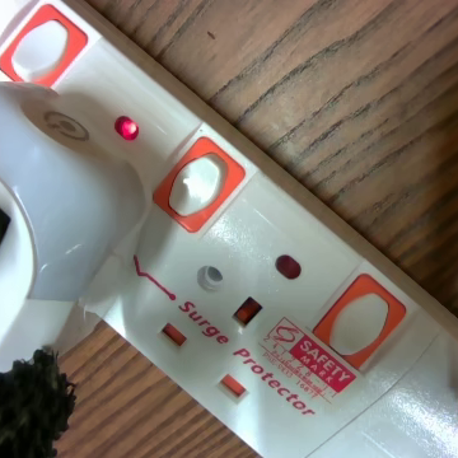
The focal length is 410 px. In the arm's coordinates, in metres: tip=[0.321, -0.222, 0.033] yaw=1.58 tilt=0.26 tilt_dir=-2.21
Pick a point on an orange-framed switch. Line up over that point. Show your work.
Orange-framed switch: pixel (364, 316)
Spot straight below the gripper: (286, 345)
Error right in the image: about 0.019 m
Error up in the image: about 0.009 m
Image right, in the arm's axes = (cos(yaw), sin(yaw)) = (cos(1.58), sin(1.58)) = (-0.009, 1.000)
Image up, in the arm's axes = (-sin(yaw), cos(yaw)) = (-1.000, -0.009)
Move = error right * image right + error up * image up = 0.019 * (-0.009, 1.000) + 0.009 * (-1.000, -0.009) = (-0.009, 0.019) m
New position = tip + move = (0.321, -0.222) + (-0.009, 0.019) = (0.312, -0.203) m
Length of the move = sqrt((-0.009)^2 + 0.019^2) = 0.021 m
Lined up before moving (within 0.02 m)? 0.021 >= 0.02, so no
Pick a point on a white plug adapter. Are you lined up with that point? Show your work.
White plug adapter: pixel (12, 153)
Spot straight below the gripper: (286, 345)
Error right in the image: about -0.049 m
Error up in the image: about 0.051 m
Image right, in the arm's axes = (cos(yaw), sin(yaw)) = (cos(1.58), sin(1.58)) = (-0.009, 1.000)
Image up, in the arm's axes = (-sin(yaw), cos(yaw)) = (-1.000, -0.009)
Move = error right * image right + error up * image up = -0.049 * (-0.009, 1.000) + 0.051 * (-1.000, -0.009) = (-0.051, -0.049) m
New position = tip + move = (0.321, -0.222) + (-0.051, -0.049) = (0.270, -0.271) m
Length of the move = sqrt((-0.051)^2 + (-0.049)^2) = 0.071 m
Lined up (within 0.02 m)? 0.071 >= 0.02, so no
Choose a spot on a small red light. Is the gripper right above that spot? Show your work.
Small red light: pixel (127, 127)
Spot straight below the gripper: (286, 345)
Error right in the image: about -0.044 m
Error up in the image: about 0.054 m
Image right, in the arm's axes = (cos(yaw), sin(yaw)) = (cos(1.58), sin(1.58)) = (-0.009, 1.000)
Image up, in the arm's axes = (-sin(yaw), cos(yaw)) = (-1.000, -0.009)
Move = error right * image right + error up * image up = -0.044 * (-0.009, 1.000) + 0.054 * (-1.000, -0.009) = (-0.054, -0.044) m
New position = tip + move = (0.321, -0.222) + (-0.054, -0.044) = (0.267, -0.266) m
Length of the move = sqrt((-0.054)^2 + (-0.044)^2) = 0.070 m
Lined up (within 0.02 m)? 0.070 >= 0.02, so no
